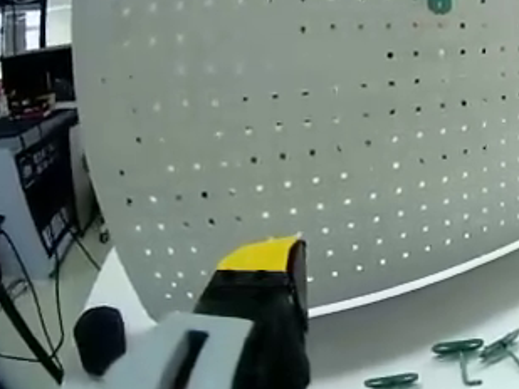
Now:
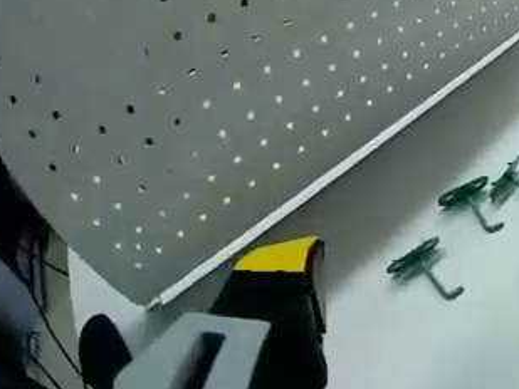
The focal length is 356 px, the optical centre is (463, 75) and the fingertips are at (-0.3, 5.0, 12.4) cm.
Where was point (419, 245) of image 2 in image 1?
[398, 374]
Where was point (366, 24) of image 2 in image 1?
[414, 192]
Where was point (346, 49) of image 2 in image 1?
[392, 208]
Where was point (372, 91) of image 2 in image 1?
[410, 246]
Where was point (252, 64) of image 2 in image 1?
[309, 199]
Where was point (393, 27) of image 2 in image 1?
[440, 198]
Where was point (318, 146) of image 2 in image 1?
[351, 276]
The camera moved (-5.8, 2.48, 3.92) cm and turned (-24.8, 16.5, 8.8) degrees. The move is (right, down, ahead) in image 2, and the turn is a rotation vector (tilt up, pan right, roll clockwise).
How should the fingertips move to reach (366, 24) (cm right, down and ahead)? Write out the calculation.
In image 1: (414, 192)
Lens distortion: small
Without the rotation = (414, 192) rotated by (24.8, -16.5, -8.8) degrees = (314, 51)
Parallax in x = 314 − 366 = -52 px
Pixels from centre = 314 − 463 = -149 px
Depth = (focal length × move right − pixels from centre × move ahead) / parallax = (356 × (-5.8) − (-149) × 3.92) / (-52) = (-2064.8 − (-584.08)) / (-52) = -1480.72 / (-52) = 28.5 cm
Right of the camera ≈ -8.0 cm
Down from the camera ≈ -4.2 cm
From the fingertips = (right, down, depth) − fingertips = (-8.0, -4.2, 28.5) − (-0.3, 5.0, 12.4) = (-7.7, -9.2, 16.1) cm
If I closed now, would that point be between the fingertips? no
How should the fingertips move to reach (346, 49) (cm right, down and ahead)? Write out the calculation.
In image 1: (392, 208)
Lens distortion: small
Without the rotation = (392, 208) rotated by (24.8, -16.5, -8.8) degrees = (295, 70)
Parallax in x = 295 − 346 = -51 px
Pixels from centre = 295 − 463 = -168 px
Depth = (focal length × move right − pixels from centre × move ahead) / parallax = (356 × (-5.8) − (-168) × 3.92) / (-51) = (-2064.8 − (-658.56)) / (-51) = -1406.24 / (-51) = 27.6 cm
Right of the camera ≈ -9.4 cm
Down from the camera ≈ -2.1 cm
From the fingertips = (right, down, depth) − fingertips = (-9.4, -2.1, 27.6) − (-0.3, 5.0, 12.4) = (-9.1, -7.1, 15.2) cm
If I closed now, would that point be between the fingertips? no
